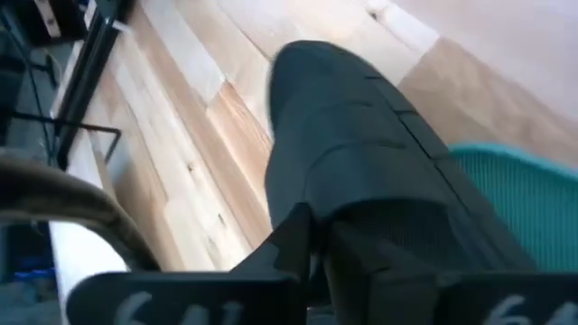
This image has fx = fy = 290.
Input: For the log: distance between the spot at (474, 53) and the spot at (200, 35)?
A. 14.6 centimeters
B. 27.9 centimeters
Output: B.
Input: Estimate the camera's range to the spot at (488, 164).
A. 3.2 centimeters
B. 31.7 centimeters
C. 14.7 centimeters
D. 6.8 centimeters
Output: C.
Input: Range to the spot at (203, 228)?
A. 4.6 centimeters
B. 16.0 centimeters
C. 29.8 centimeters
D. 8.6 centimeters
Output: C.
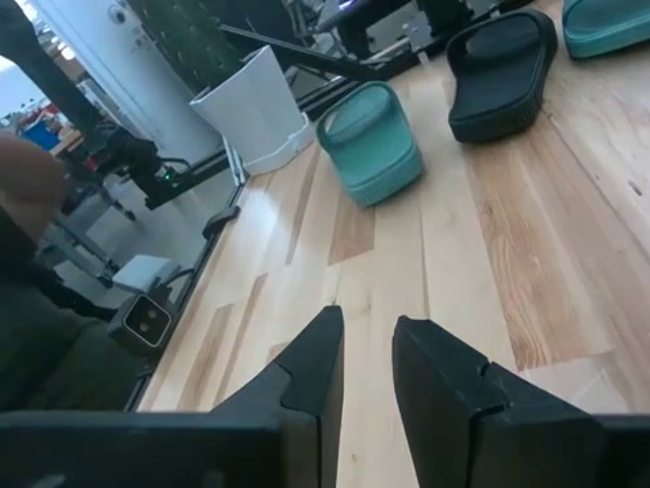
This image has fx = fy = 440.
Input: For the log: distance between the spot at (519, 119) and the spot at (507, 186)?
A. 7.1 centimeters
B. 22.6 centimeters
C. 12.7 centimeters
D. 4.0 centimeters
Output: A.
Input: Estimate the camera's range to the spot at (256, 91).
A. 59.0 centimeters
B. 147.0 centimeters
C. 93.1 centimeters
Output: A.
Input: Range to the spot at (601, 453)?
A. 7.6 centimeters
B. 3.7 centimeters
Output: B.
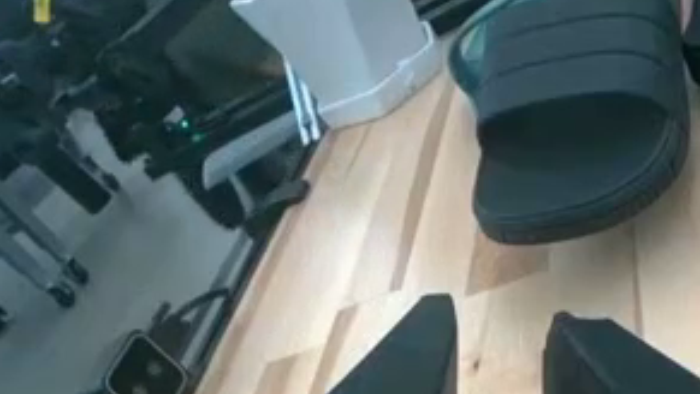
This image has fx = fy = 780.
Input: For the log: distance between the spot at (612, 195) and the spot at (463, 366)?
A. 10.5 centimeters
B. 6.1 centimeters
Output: A.
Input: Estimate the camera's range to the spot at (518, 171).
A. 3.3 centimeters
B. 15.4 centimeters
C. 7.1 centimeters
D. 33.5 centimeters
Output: D.
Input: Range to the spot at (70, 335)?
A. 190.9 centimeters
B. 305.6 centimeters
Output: B.
